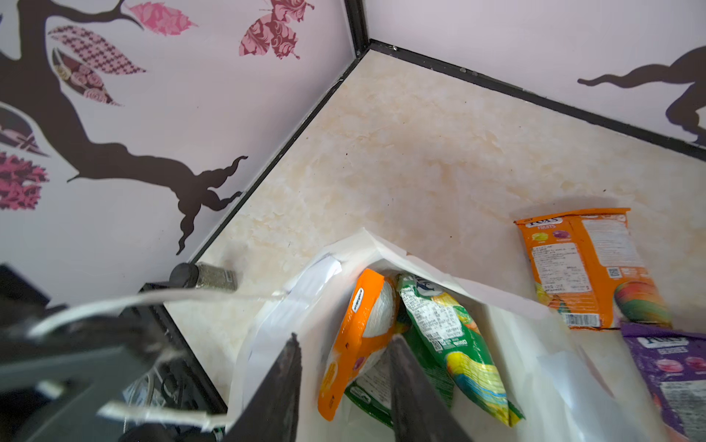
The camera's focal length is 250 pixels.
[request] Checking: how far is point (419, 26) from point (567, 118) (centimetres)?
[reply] 32.7 cm.
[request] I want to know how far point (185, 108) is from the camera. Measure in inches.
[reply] 16.7 in.
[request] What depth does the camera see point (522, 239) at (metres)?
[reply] 0.375 m.
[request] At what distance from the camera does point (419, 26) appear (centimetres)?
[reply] 52.4 cm.
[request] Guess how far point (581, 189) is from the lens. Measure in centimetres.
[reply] 37.8 cm.
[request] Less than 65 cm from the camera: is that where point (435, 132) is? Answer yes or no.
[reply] Yes.
